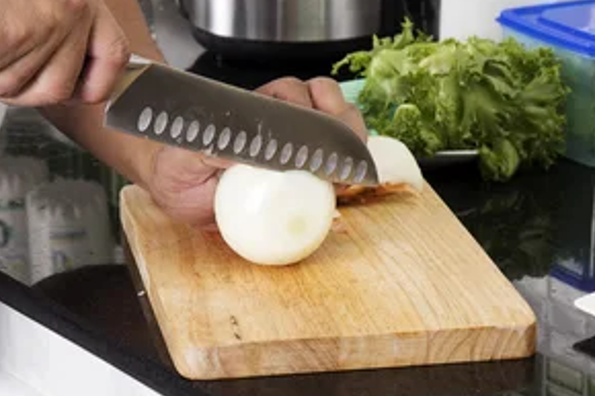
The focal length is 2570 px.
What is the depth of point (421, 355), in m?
1.85
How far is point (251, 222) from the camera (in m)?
1.93
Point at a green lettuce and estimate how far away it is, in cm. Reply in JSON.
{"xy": [464, 99], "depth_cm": 217.7}
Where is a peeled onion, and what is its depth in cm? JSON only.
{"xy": [273, 214], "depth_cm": 192.0}
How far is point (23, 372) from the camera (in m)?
2.04
